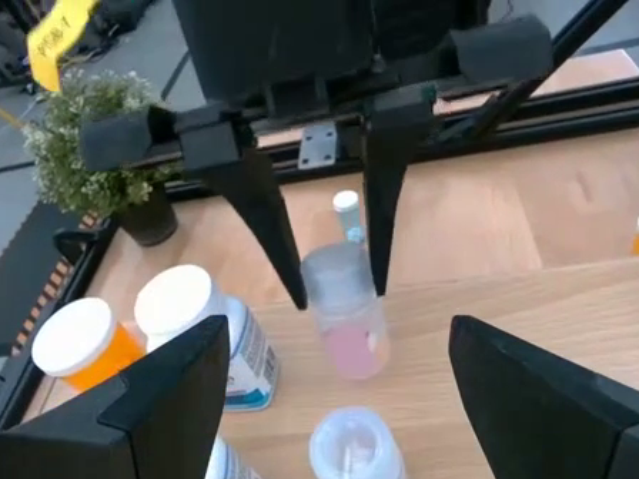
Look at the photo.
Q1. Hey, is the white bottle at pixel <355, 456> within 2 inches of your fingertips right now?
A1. No

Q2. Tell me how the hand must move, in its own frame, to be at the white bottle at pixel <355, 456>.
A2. Right by 0.4 inches; down by 2.6 inches; forward by 1.3 inches

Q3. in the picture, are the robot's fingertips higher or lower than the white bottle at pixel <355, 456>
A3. Higher

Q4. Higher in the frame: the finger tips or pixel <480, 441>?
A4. The finger tips

